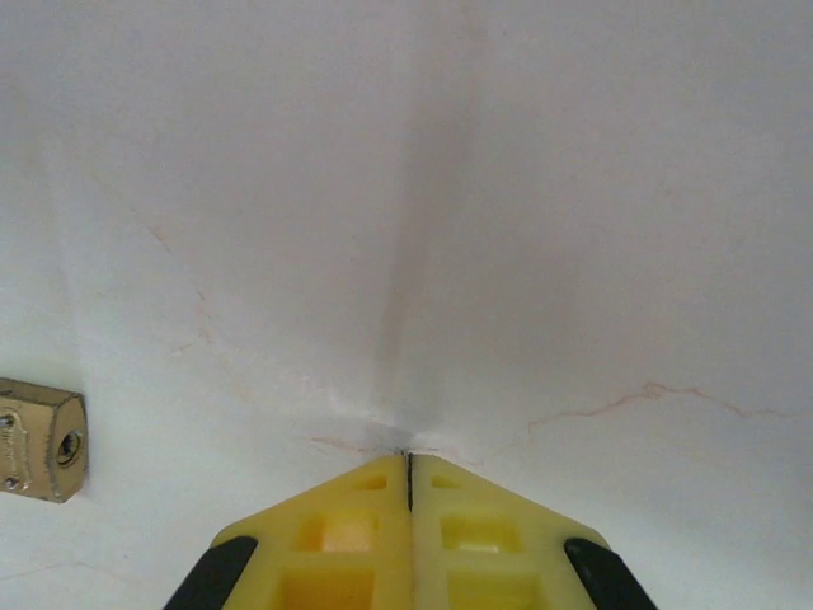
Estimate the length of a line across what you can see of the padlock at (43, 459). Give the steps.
Real size ≈ 3.0 cm
Edges: (43, 386), (43, 500)
Apparent size = 500 - 386 = 114 px
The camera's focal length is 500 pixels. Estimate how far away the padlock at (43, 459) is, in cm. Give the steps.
Depth = focal length × real size / apparent size = 500 × 3.0 / 114 = 13.2 cm
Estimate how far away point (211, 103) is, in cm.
10.7
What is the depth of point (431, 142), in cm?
10.4
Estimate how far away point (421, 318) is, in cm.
11.5
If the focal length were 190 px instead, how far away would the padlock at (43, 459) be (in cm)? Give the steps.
Depth = focal length × real size / apparent size = 190 × 3.0 / 114 = 5.0 cm
